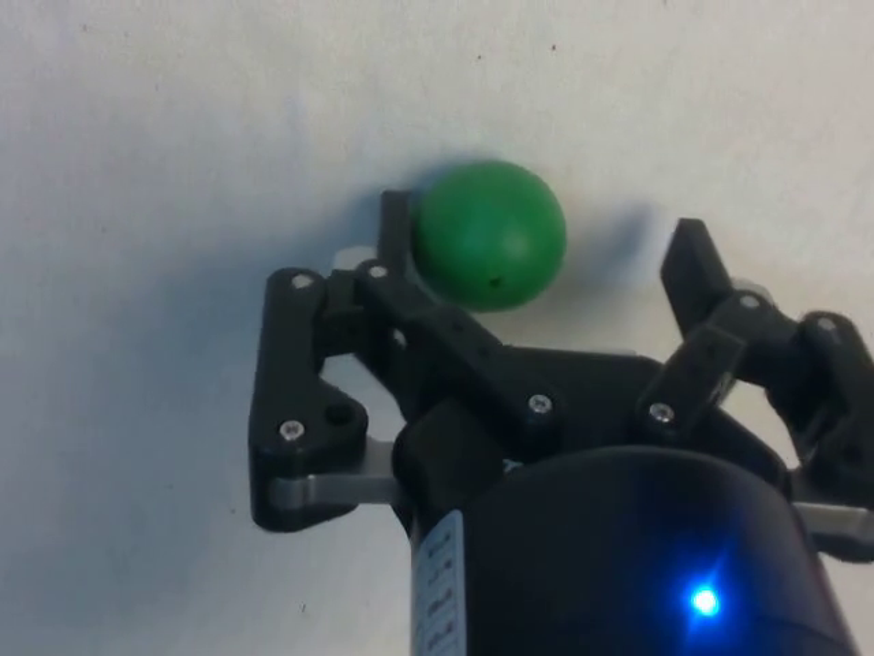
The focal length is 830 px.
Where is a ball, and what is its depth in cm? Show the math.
Location: (489, 234)
Edges: (486, 160), (492, 310)
Span in the image = sqrt((492 - 486)^2 + (310 - 160)^2) = 150 px
Actual span ≈ 4.2 cm
Depth = focal length * actual span / span in the image = 830 * 4.2 / 150 = 23.2 cm
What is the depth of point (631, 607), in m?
0.100
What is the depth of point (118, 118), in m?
0.229
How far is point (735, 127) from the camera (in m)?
0.249
